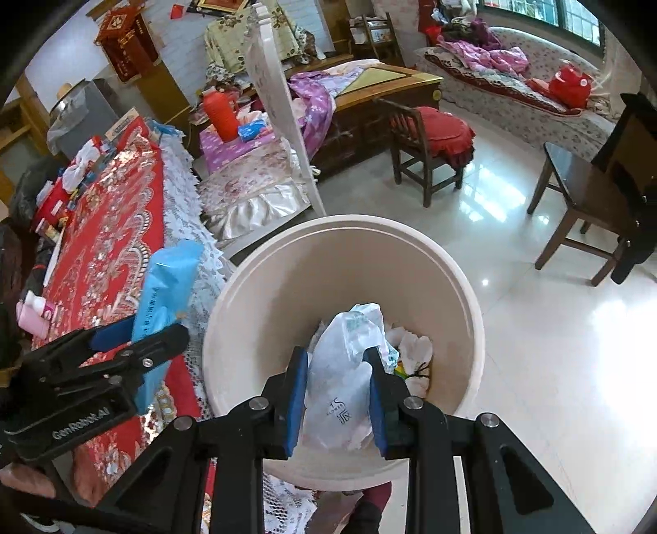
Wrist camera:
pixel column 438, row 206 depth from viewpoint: 119.0 cm
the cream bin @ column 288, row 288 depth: 33.5 cm
